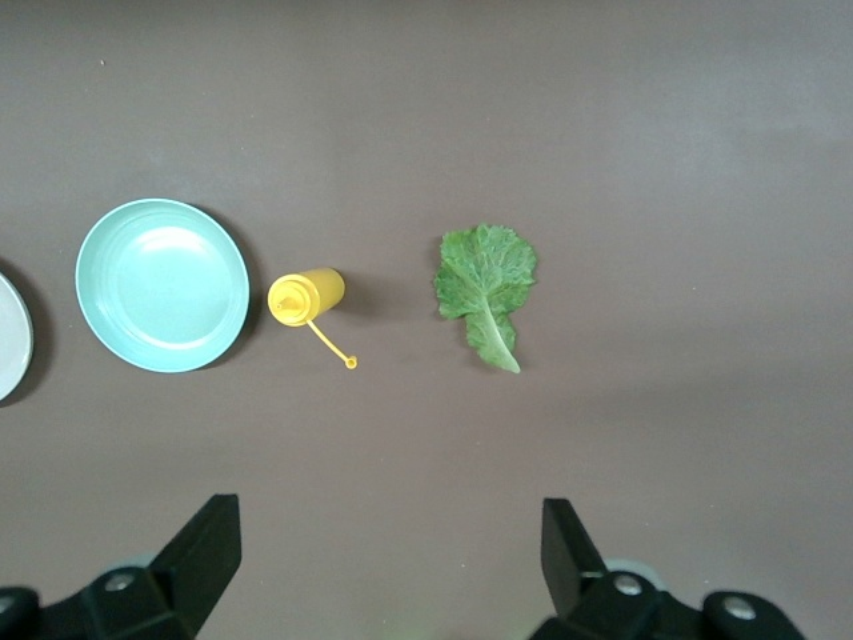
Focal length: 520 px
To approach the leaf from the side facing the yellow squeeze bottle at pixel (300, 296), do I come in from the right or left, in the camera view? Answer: left
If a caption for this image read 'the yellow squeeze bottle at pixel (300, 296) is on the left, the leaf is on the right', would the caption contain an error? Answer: no
